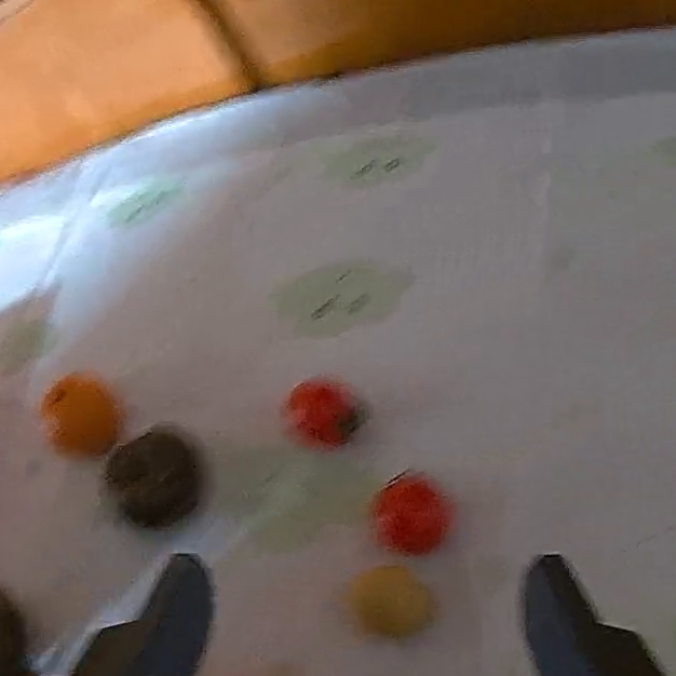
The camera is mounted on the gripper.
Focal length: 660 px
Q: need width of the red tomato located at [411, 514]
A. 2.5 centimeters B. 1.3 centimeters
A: A
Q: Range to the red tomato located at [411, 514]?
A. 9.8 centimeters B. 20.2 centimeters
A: B
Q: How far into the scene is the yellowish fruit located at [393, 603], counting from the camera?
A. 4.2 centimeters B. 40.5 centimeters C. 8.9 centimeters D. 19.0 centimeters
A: D
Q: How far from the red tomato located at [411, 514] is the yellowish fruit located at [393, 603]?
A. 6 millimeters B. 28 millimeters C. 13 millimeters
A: B
